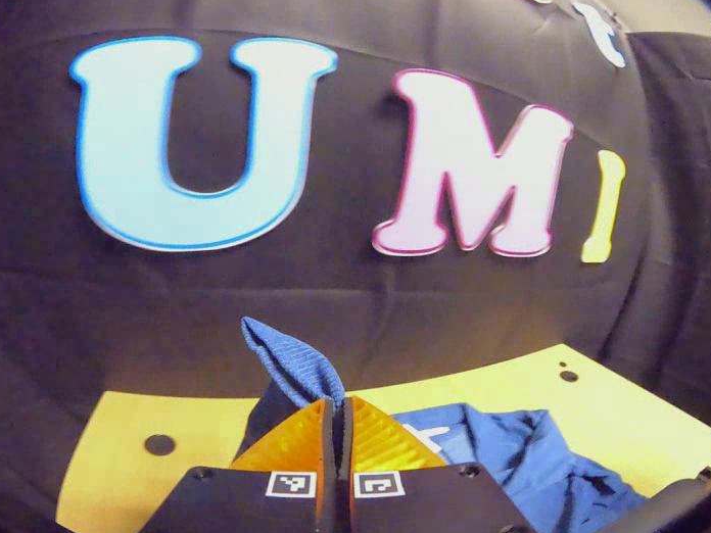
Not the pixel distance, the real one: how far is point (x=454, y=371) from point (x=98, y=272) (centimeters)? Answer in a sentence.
Point (x=454, y=371) and point (x=98, y=272) are 67 cm apart.
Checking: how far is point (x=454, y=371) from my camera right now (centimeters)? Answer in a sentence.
Seen from the camera, point (x=454, y=371) lies at a depth of 63 cm.
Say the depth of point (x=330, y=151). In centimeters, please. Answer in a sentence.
The distance between the lens and point (x=330, y=151) is 38 cm.
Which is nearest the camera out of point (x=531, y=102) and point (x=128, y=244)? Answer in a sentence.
Comparing how far point (x=531, y=102) and point (x=128, y=244) are from the camera, the nearer is point (x=128, y=244).
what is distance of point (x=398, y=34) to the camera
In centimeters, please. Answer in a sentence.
The range from the camera to point (x=398, y=34) is 33 cm.
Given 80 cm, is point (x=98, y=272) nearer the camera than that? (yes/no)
Yes
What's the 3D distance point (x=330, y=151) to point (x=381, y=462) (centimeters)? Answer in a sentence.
In the real scene, point (x=330, y=151) and point (x=381, y=462) are separated by 38 cm, point to point.
